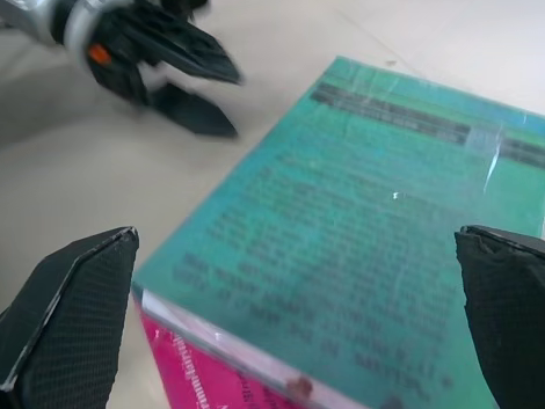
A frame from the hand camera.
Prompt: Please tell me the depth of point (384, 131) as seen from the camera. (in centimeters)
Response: 29.0cm

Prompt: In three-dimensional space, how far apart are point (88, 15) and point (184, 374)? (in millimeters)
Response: 219mm

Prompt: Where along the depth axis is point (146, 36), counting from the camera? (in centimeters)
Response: 27.9cm

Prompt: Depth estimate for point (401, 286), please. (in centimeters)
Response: 21.2cm

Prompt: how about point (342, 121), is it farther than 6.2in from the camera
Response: Yes

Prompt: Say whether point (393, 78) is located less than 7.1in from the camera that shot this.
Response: No

